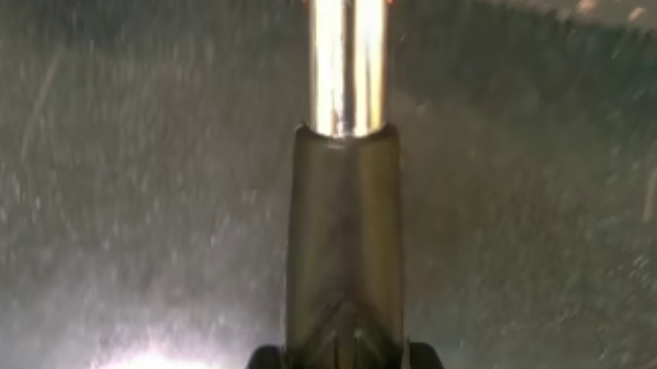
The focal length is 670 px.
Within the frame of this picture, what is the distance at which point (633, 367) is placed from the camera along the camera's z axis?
0.996ft

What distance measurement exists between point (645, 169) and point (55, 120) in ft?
0.946

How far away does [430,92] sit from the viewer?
0.328 metres

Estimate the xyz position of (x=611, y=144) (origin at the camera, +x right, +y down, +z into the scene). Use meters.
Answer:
(0.140, -0.020, 0.324)

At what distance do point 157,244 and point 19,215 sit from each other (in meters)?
0.066

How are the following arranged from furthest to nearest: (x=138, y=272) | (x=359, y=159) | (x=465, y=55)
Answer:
(x=465, y=55) → (x=138, y=272) → (x=359, y=159)

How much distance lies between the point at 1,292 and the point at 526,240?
0.798 ft

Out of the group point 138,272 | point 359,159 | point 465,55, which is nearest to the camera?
point 359,159

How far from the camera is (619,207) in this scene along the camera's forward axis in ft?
1.043

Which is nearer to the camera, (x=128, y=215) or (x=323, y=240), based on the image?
(x=323, y=240)

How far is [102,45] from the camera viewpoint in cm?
33.0

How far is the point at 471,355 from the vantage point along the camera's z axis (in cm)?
30.4

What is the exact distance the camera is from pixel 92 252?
310 mm

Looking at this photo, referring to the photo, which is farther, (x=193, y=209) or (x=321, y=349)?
(x=193, y=209)

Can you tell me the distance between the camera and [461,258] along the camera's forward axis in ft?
1.025

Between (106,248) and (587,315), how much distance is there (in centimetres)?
22.4

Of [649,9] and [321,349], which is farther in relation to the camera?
[649,9]

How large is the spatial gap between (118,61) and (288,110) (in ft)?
0.290

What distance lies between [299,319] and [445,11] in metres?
0.276

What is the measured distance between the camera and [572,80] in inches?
13.01

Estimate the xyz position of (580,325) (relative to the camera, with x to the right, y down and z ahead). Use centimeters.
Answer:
(11.6, 6.5, 30.7)

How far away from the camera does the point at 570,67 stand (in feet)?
1.088

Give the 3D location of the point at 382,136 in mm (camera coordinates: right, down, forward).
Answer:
(7, -6, 84)
